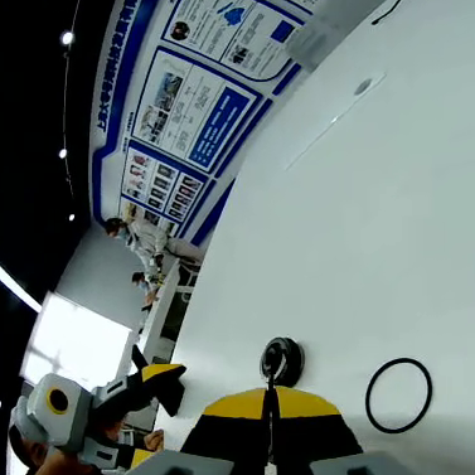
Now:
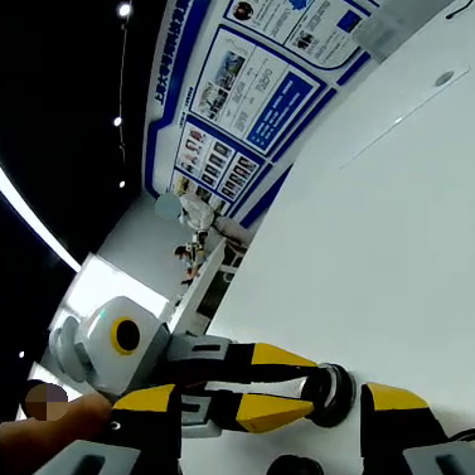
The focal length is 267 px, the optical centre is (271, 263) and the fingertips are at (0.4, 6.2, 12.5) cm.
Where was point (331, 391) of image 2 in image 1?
[281, 363]
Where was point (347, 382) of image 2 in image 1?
[296, 351]
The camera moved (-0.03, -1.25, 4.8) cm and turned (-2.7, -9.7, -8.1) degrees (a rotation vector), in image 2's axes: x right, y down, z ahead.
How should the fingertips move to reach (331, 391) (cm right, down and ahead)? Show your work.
Match in image 1: (281, 363)
Lens distortion: too large to triangulate
Depth by eye ≈ 14.8 cm
Right of the camera ≈ 3.8 cm
Down from the camera ≈ 7.9 cm
From the fingertips = (right, down, depth) − fingertips = (3.8, 7.9, 14.8) − (0.4, 6.2, 12.5) = (3.4, 1.7, 2.3) cm
Between the fingers? no
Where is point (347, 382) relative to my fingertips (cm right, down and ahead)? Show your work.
Match in image 1: (296, 351)
Lens distortion: too large to triangulate
Depth by eye ≈ 15.2 cm
Right of the camera ≈ 4.8 cm
Down from the camera ≈ 7.5 cm
From the fingertips = (right, down, depth) − fingertips = (4.8, 7.5, 15.2) − (0.4, 6.2, 12.5) = (4.4, 1.3, 2.7) cm
Between the fingers? no
